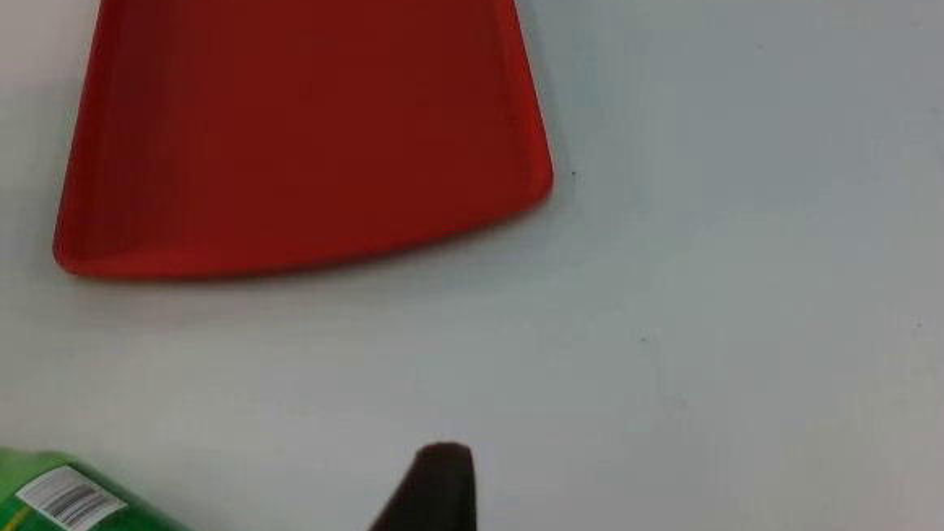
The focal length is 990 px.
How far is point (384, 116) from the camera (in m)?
0.564
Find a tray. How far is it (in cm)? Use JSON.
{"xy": [294, 49], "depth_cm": 60.7}
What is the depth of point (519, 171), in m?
0.529
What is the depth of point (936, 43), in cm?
57.4
